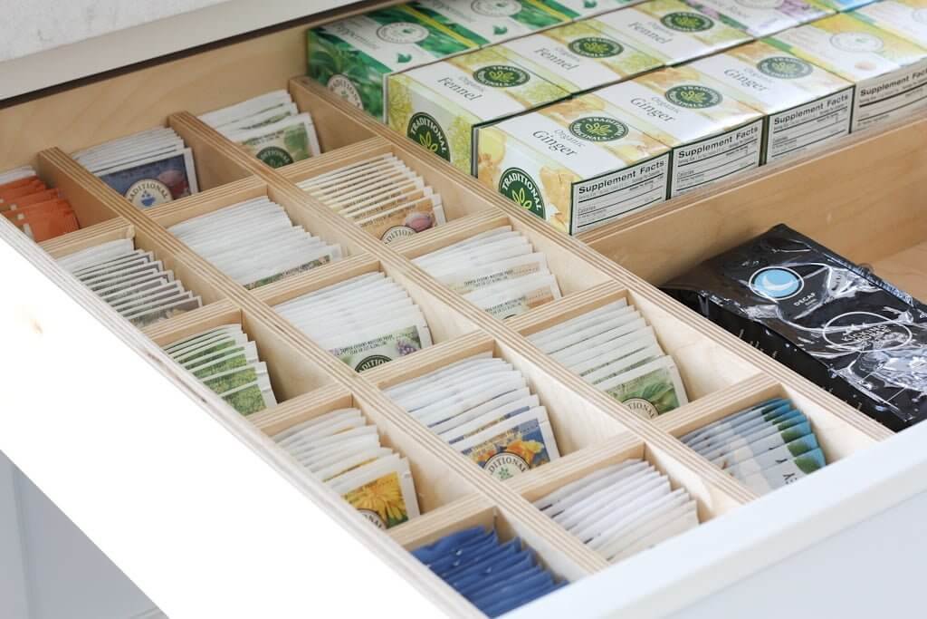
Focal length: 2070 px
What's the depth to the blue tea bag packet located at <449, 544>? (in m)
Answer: 1.52 m
